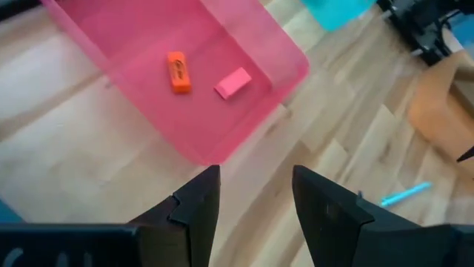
### Please say if the orange eraser at (176, 72) is on the left or right of the tool. Use a full sentence.
Horizontally, the orange eraser at (176, 72) is offset from the gripper to the left.

### Lateral offset, tool tip to the pink eraser at (232, 83), in metres? Use a full sentence.
Seen from the wrist camera, the pink eraser at (232, 83) is offset from the fingertips by 0.019 m to the left.

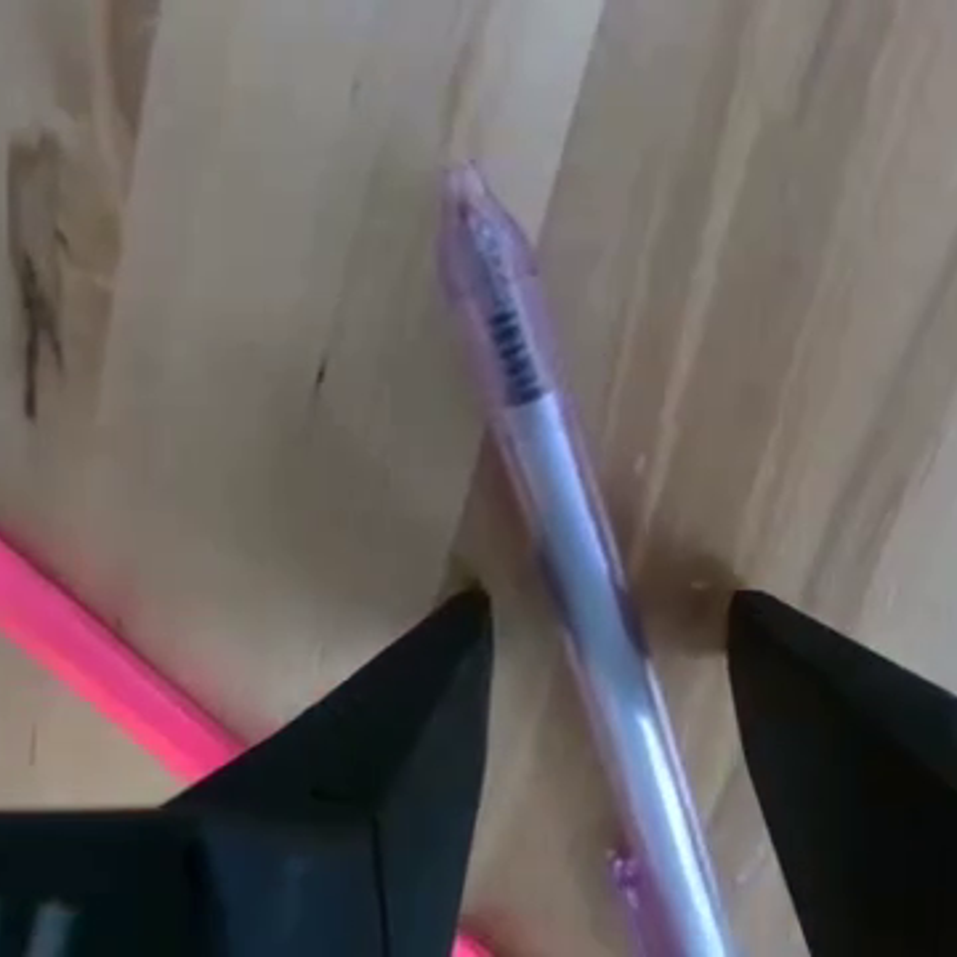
### Please say if the pink pencil at (43, 626) is on the left or right of the tool. Use a full sentence.
Horizontally, the pink pencil at (43, 626) is offset from the gripper to the left.

